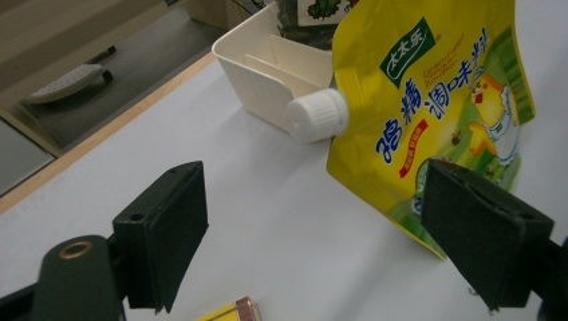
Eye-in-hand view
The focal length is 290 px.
200 mm: is the surface at [213, 174] farther than that from the camera?
1) Yes
2) No
1
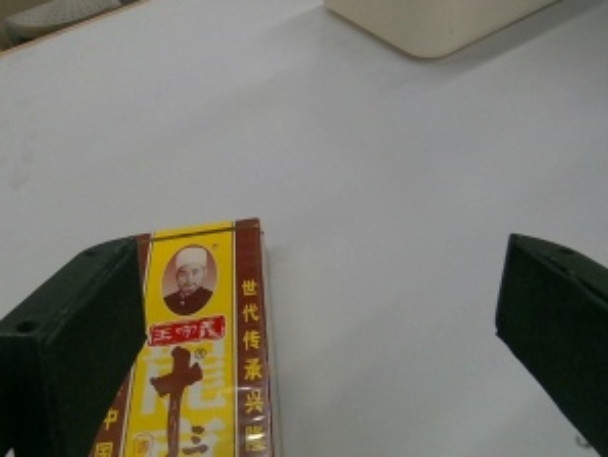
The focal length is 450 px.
510 mm: is the surface at [463, 220] farther than that from the camera?
1) Yes
2) No
2
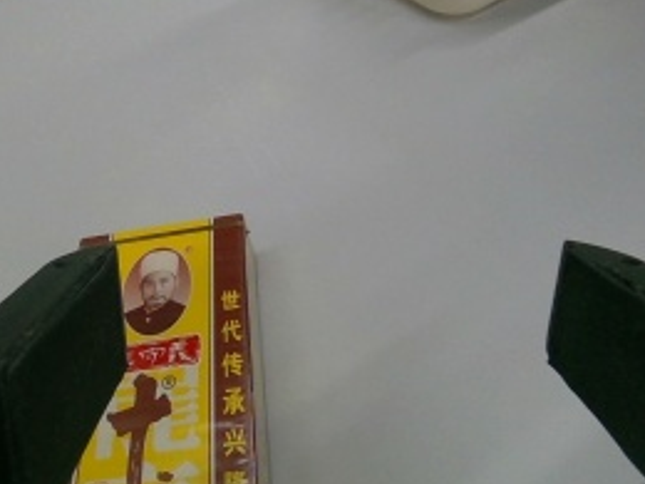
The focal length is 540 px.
110 mm: is the surface at [480, 356] farther than that from the camera?
1) No
2) Yes
2
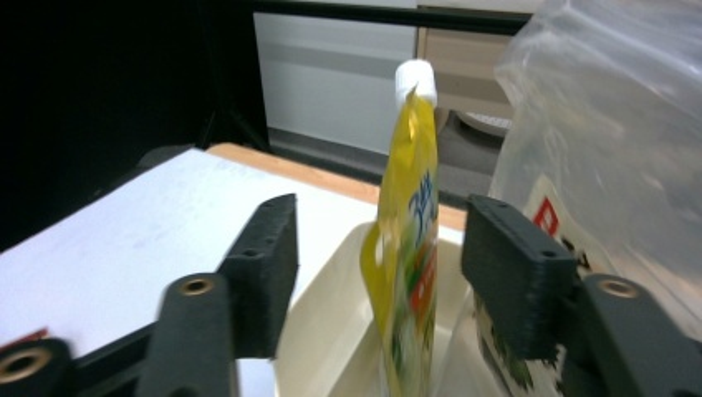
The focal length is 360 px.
700 mm: is the surface at [310, 78] farther than that from the camera?
1) No
2) Yes
2
